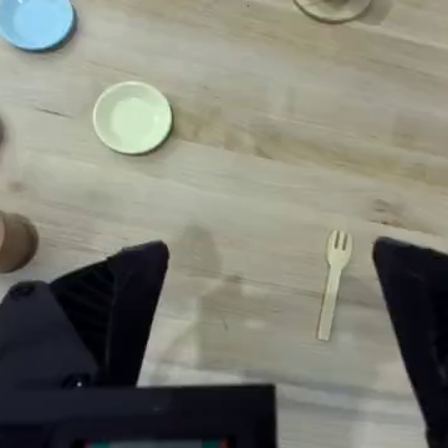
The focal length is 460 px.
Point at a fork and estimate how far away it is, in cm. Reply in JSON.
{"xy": [332, 299], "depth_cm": 46.4}
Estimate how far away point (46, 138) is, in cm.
46.6
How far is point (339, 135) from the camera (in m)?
0.505
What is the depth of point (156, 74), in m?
0.494
